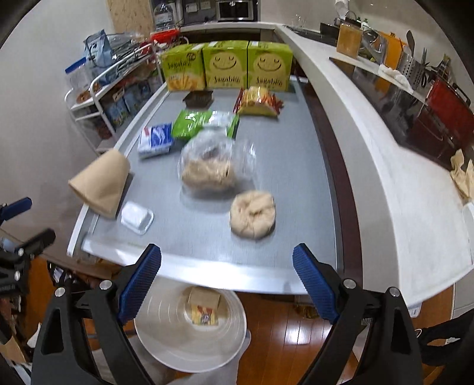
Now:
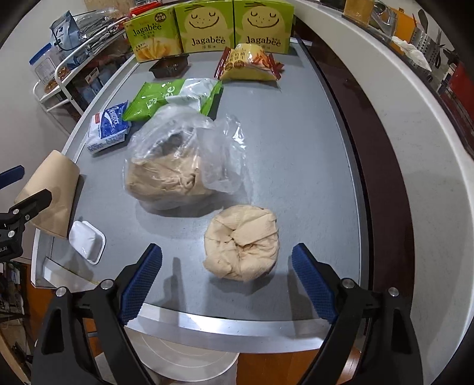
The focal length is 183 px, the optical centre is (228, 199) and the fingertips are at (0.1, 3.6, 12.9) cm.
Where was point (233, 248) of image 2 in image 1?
[248, 213]
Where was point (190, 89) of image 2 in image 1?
[218, 120]
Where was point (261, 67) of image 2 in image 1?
[266, 106]
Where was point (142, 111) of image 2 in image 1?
[185, 132]
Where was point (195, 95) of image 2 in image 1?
[222, 125]
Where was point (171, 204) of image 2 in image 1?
[209, 190]
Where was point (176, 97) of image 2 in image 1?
[209, 125]
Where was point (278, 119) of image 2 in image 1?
[276, 142]
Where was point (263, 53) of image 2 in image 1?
[268, 94]
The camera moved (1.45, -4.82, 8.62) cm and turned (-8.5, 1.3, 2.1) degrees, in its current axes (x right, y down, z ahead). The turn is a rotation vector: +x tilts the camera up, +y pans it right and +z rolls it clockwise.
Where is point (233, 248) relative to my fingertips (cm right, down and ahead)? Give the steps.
In image 1: (248, 213)
Lens distortion: small
Corrected for the turn = (248, 213) rotated by (8.5, -1.3, -2.1) degrees = (244, 185)
Shift in y = 185 - 248 = -63 px
Pixels from centre = 185 - 199 = -14 px
Depth = (focal length × move down - pixels from centre × move ahead) / shift = (183 × (-4.82) - (-14) × 8.62) / (-63) = (-882.06 - (-120.68)) / (-63) = -761.38 / (-63) = 12.1 cm
Right of the camera = (x - centre x) × depth / focal length = (233 - 228) × 12.1 / 183 = 0.3 cm
Down from the camera = (y - centre y) × depth / focal length = (248 - 199) × 12.1 / 183 = 3.2 cm
Offset = (right, down, depth) - fingertips = (0.3, 3.2, 12.1) - (0.1, 3.6, 12.9) = (0.2, -0.4, -0.8) cm
Between the fingers? yes
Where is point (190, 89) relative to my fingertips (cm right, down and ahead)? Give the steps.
In image 1: (218, 120)
Lens distortion: too large to triangulate
Depth ≈ 18.6 cm
Right of the camera ≈ -4.4 cm
Down from the camera ≈ -13.1 cm
Offset = (right, down, depth) - fingertips = (-4.4, -13.1, 18.6) - (0.1, 3.6, 12.9) = (-4.5, -16.7, 5.7) cm
Between the fingers? no
